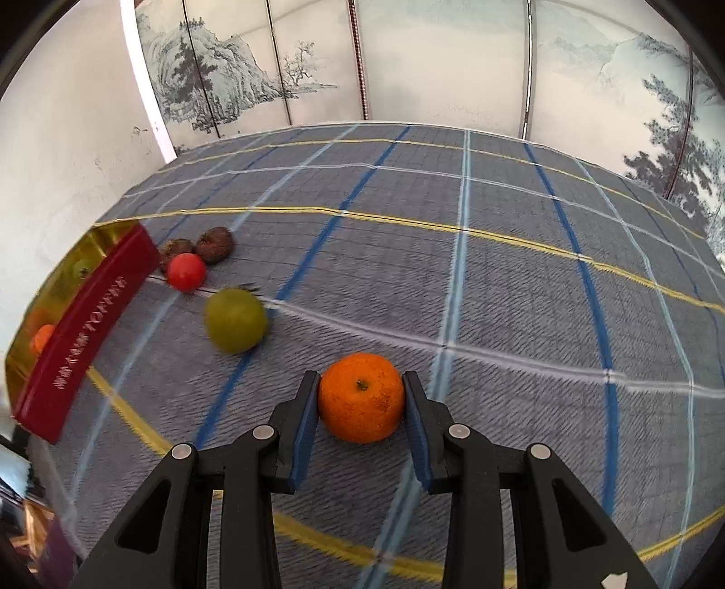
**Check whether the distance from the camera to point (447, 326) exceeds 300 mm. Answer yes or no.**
No.

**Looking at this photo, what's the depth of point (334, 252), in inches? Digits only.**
7.8

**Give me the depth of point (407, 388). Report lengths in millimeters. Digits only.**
105

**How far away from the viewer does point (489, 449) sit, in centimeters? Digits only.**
6.6

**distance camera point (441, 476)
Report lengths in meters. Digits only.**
0.062

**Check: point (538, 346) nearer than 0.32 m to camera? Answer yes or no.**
Yes.

